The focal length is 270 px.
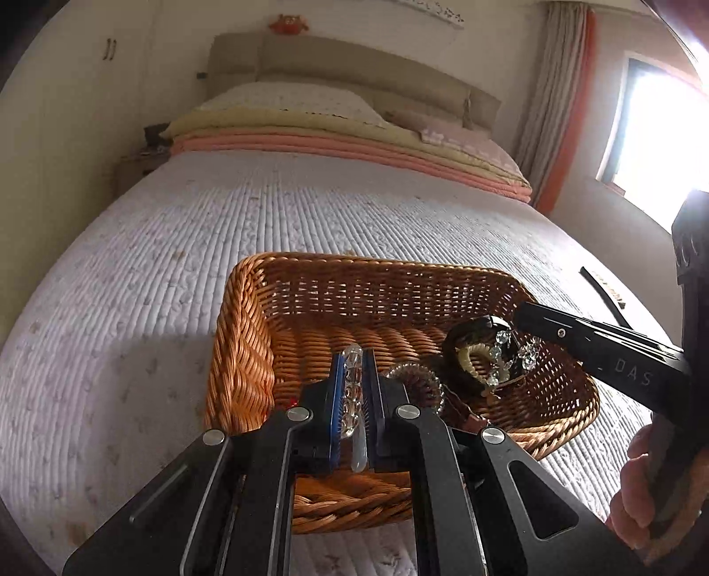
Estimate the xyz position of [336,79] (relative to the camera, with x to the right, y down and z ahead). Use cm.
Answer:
(-9.5, -115.2, 114.1)

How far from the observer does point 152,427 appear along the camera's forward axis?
13.2cm

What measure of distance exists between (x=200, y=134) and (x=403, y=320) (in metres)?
0.94

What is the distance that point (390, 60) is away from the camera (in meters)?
1.12

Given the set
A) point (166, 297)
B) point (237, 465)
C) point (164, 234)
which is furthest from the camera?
point (164, 234)

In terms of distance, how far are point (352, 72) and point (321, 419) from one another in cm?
163.2

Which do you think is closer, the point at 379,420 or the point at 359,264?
the point at 379,420

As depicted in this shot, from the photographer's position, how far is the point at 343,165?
2.649 ft

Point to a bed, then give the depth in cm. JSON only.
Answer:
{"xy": [310, 213], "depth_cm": 44.1}

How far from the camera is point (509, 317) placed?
26.0cm

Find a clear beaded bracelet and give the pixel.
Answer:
(352, 390)

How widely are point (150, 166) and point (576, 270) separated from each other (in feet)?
6.10

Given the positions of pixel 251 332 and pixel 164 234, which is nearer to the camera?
pixel 251 332

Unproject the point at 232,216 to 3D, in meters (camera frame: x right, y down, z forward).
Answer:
(-0.189, -0.119, 0.382)

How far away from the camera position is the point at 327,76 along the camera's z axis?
111.8 cm

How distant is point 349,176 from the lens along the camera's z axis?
27.57 inches

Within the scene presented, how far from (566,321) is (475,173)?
1215mm

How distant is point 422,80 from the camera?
122.9 centimetres

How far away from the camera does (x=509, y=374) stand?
0.17 m
